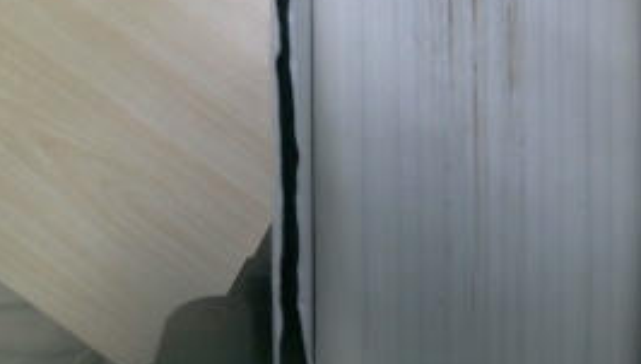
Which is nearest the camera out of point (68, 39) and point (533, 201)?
point (533, 201)
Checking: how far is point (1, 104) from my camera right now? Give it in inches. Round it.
11
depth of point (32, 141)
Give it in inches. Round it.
11
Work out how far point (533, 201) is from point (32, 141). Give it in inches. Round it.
11
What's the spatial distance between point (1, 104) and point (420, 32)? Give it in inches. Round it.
11
